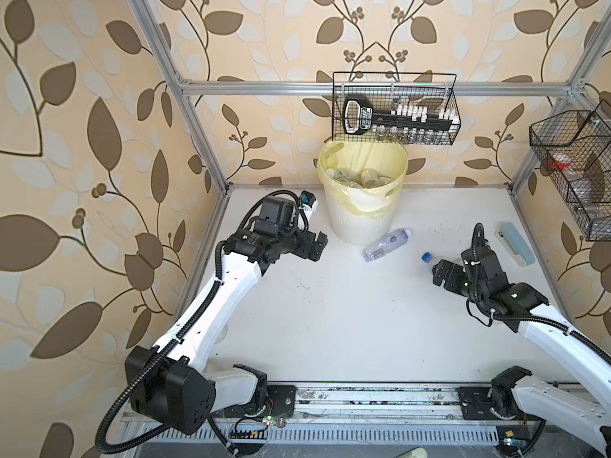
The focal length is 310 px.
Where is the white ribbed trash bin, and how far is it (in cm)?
(358, 217), 89.5 cm
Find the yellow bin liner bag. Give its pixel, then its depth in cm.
(365, 178), 98.7 cm
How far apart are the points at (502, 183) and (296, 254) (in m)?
0.955
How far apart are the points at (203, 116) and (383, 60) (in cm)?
61.9
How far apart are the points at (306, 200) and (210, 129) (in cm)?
60.1
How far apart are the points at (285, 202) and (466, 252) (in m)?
0.395
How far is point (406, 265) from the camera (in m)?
0.989
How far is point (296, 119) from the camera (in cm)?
102.8
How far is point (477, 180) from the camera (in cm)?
124.3
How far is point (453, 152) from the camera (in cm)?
113.1
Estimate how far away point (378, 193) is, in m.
0.819
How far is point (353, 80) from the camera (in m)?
0.928
